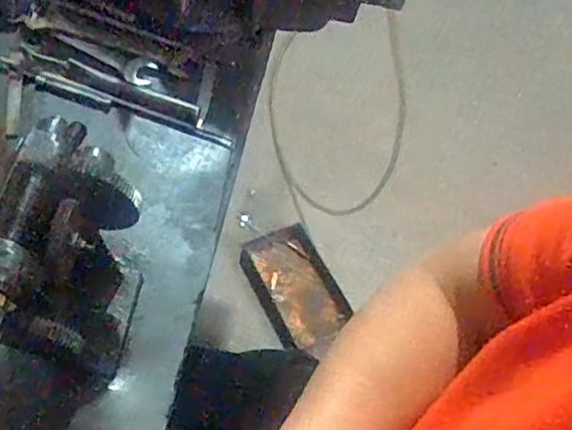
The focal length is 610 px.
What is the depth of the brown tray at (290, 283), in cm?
112.4
